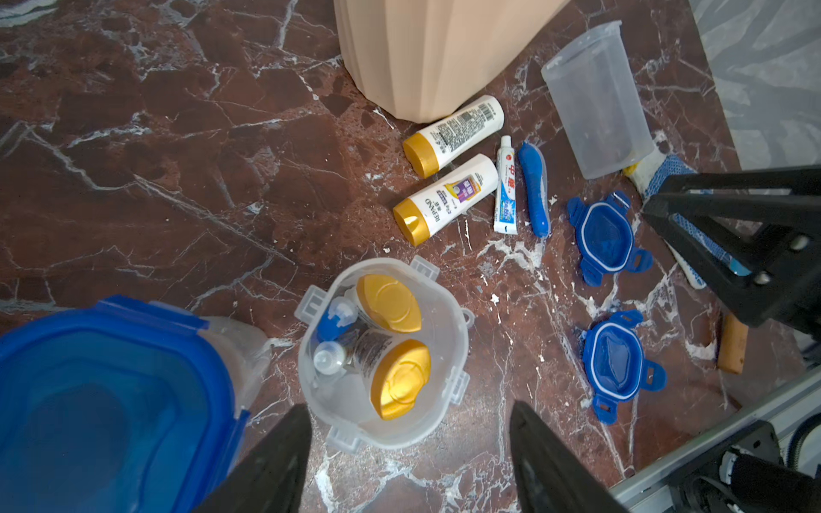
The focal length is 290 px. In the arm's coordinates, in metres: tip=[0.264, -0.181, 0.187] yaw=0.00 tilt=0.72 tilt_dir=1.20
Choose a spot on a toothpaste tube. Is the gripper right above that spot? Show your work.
Toothpaste tube: at (506, 190)
Where the gripper would land: (372, 378)
Gap right in the picture ~ 0.165 m
Gap up in the picture ~ 0.159 m
Picture right, in the arm's axes = (cos(yaw), sin(yaw)) = (cos(0.00), sin(0.00)) = (1.000, 0.000)
Picture up, in the arm's axes = (-sin(yaw), cos(yaw)) = (0.000, 1.000)
Move = gap right * picture right + gap up * picture up = 0.165 * (1.000, 0.000) + 0.159 * (0.000, 1.000) = (0.165, 0.159) m
New position = tip + move = (0.264, -0.181) + (0.165, 0.159) = (0.429, -0.022) m
Distance to move = sqrt(0.165**2 + 0.159**2) = 0.229 m
Lined up (within 0.02 m)? 0.229 >= 0.02, so no
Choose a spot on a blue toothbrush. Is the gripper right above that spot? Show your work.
Blue toothbrush: at (535, 190)
Where the gripper would land: (372, 378)
Gap right in the picture ~ 0.203 m
Gap up in the picture ~ 0.163 m
Picture right, in the arm's axes = (cos(yaw), sin(yaw)) = (cos(0.00), sin(0.00)) = (1.000, 0.000)
Picture up, in the arm's axes = (-sin(yaw), cos(yaw)) = (0.000, 1.000)
Move = gap right * picture right + gap up * picture up = 0.203 * (1.000, 0.000) + 0.163 * (0.000, 1.000) = (0.203, 0.163) m
New position = tip + move = (0.264, -0.181) + (0.203, 0.163) = (0.467, -0.018) m
Distance to move = sqrt(0.203**2 + 0.163**2) = 0.260 m
Lined up (within 0.02 m)? 0.260 >= 0.02, so no
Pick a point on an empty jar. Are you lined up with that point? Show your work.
Empty jar: at (595, 97)
Where the gripper would land: (372, 378)
Gap right in the picture ~ 0.256 m
Gap up in the picture ~ 0.255 m
Picture right, in the arm's axes = (cos(yaw), sin(yaw)) = (cos(0.00), sin(0.00)) = (1.000, 0.000)
Picture up, in the arm's axes = (-sin(yaw), cos(yaw)) = (0.000, 1.000)
Move = gap right * picture right + gap up * picture up = 0.256 * (1.000, 0.000) + 0.255 * (0.000, 1.000) = (0.256, 0.255) m
New position = tip + move = (0.264, -0.181) + (0.256, 0.255) = (0.520, 0.074) m
Distance to move = sqrt(0.256**2 + 0.255**2) = 0.361 m
Lined up (within 0.02 m)? 0.361 >= 0.02, so no
